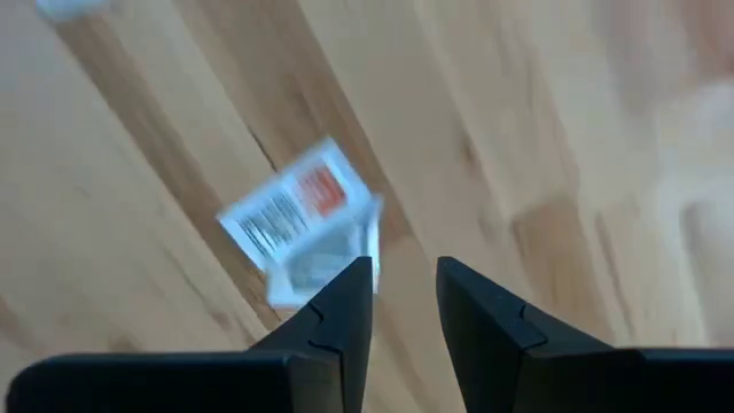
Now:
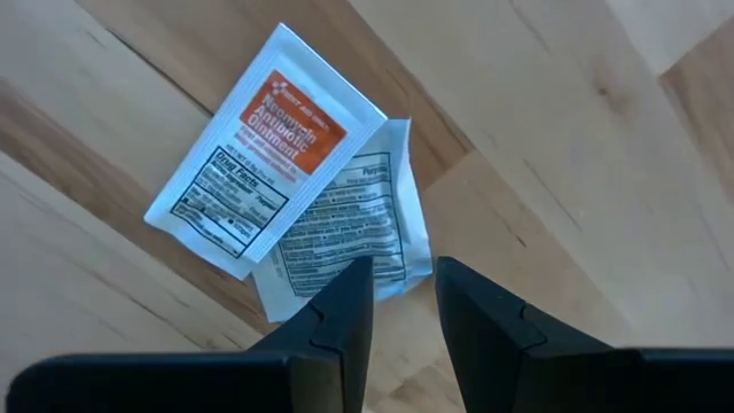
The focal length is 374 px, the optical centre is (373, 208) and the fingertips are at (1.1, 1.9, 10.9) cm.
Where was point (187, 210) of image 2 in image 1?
[248, 223]
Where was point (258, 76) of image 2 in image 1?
[313, 162]
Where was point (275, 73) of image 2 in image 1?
[323, 164]
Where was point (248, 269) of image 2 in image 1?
[269, 265]
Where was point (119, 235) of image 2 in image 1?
[197, 231]
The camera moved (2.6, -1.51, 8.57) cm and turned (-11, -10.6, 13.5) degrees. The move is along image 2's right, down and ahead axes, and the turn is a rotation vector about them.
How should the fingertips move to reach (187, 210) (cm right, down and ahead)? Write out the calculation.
Match in image 1: (248, 223)
Lens distortion: small
Corrected for the turn = (248, 223) rotated by (11, 10.6, -13.5) degrees = (319, 172)
Parallax in x = 319 - 187 = 132 px
Pixels from centre = 319 - 373 = -54 px
Depth = (focal length * move right - pixels from centre * move ahead) / parallax = (374 * 2.6 - (-54) * 8.57) / 132 = (972.4 - (-462.78)) / 132 = 1435.18 / 132 = 10.9 cm
Right of the camera = (x - centre x) * depth / focal length = (187 - 373) * 10.9 / 374 = -5.4 cm
Down from the camera = (y - centre y) * depth / focal length = (210 - 208) * 10.9 / 374 = 0.1 cm
From the fingertips = (right, down, depth) - fingertips = (-5.4, 0.1, 10.9) - (1.1, 1.9, 10.9) = (-6.5, -1.8, 0.0) cm
Is that point where the fingertips would close? no
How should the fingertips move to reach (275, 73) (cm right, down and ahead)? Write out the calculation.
Match in image 1: (323, 164)
Lens distortion: small
Corrected for the turn = (323, 164) rotated by (11, 10.6, -13.5) degrees = (374, 95)
Parallax in x = 374 - 275 = 99 px
Pixels from centre = 374 - 373 = 1 px
Depth = (focal length * move right - pixels from centre * move ahead) / parallax = (374 * 2.6 - 1 * 8.57) / 99 = (972.4 - 8.57) / 99 = 963.83 / 99 = 9.7 cm
Right of the camera = (x - centre x) * depth / focal length = (275 - 373) * 9.7 / 374 = -2.5 cm
Down from the camera = (y - centre y) * depth / focal length = (73 - 208) * 9.7 / 374 = -3.5 cm
From the fingertips = (right, down, depth) - fingertips = (-2.5, -3.5, 9.7) - (1.1, 1.9, 10.9) = (-3.6, -5.4, -1.2) cm
Is that point where the fingertips would close? no
